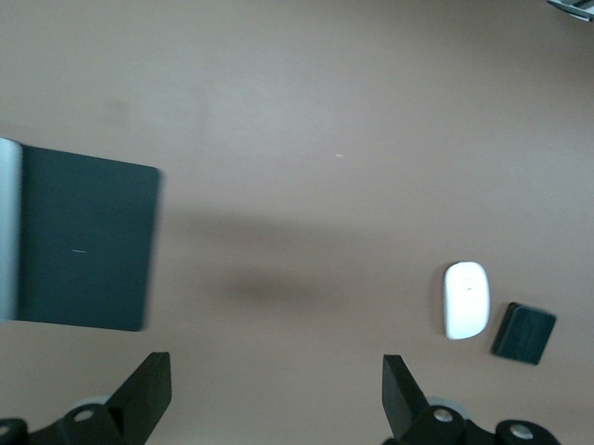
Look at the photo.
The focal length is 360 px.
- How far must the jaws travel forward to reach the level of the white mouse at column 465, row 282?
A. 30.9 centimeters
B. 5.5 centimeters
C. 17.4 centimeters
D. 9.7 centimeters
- A
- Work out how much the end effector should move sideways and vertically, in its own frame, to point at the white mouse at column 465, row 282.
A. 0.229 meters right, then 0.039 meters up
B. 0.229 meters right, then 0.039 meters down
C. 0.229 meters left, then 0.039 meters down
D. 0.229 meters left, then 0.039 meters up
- B
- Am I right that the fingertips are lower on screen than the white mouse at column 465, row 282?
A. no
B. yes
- B
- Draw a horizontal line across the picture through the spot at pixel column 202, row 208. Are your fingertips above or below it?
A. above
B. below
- B
